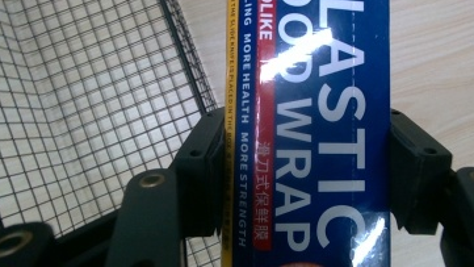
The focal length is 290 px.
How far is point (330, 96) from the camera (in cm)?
8.3
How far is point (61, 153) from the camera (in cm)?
25.4
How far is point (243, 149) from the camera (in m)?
0.081
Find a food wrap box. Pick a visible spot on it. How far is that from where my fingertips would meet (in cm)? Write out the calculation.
Where the fingertips would meet: at (297, 128), depth: about 11.4 cm
Food wrap box: at (306, 103), depth: about 8.3 cm
Forward = object depth - fingertip depth = 8.3 - 11.4 = -3.1 cm
Right of the fingertips: about 0.0 cm
Down from the fingertips: about -0.9 cm
Straight-line distance = sqrt(forward^2 + right^2 + down^2) = sqrt((-3.1)^2 + 0.0^2 + (-0.9)^2) = 3.2 cm
